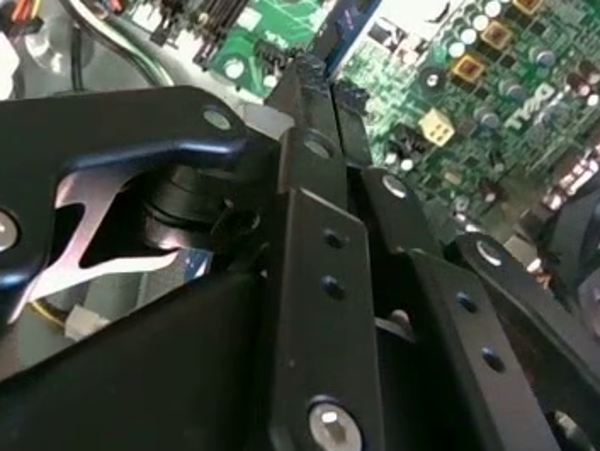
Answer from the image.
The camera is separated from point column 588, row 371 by 10 centimeters.
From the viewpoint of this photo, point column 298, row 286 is 8 centimeters away.
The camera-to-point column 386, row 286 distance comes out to 11 centimeters.
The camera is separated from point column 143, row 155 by 10 centimeters.
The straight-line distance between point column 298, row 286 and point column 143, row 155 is 3 centimeters.
